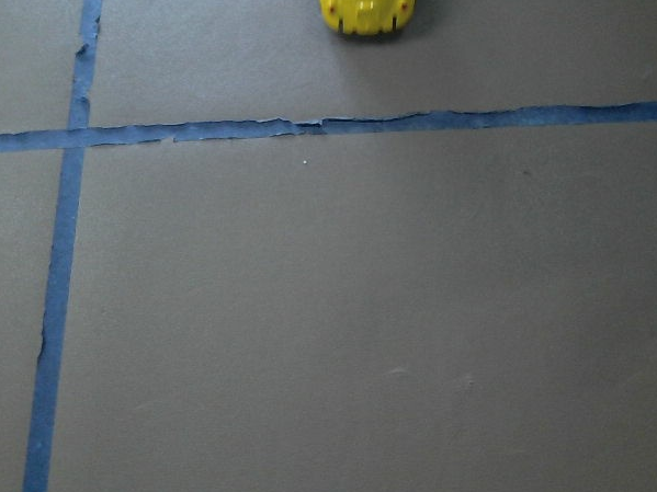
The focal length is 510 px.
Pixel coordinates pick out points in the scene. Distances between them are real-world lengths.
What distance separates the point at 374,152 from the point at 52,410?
172 mm

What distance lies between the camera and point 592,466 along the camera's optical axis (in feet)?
0.618

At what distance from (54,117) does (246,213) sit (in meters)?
0.107

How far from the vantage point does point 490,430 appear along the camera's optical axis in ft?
0.636

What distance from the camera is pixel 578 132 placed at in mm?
226

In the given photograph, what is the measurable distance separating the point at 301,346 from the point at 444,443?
6.6 cm

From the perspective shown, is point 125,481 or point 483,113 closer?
point 125,481

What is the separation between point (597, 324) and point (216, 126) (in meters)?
0.184

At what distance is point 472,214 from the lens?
0.717 ft

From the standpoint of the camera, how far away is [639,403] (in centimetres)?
19.4

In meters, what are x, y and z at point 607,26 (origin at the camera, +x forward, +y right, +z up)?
(0.241, 0.132, 0.104)

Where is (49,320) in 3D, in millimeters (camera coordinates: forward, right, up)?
(216, -118, -32)

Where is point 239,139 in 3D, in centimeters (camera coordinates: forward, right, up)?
(23.5, -4.1, 4.9)

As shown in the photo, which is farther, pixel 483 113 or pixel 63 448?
pixel 483 113

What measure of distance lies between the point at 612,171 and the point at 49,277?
0.813ft

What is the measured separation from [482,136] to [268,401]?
5.78 inches

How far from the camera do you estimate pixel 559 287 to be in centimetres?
20.8

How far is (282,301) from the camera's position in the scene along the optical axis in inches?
8.36

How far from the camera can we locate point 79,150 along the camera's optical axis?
0.238 metres

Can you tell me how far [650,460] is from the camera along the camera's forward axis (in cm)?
18.8
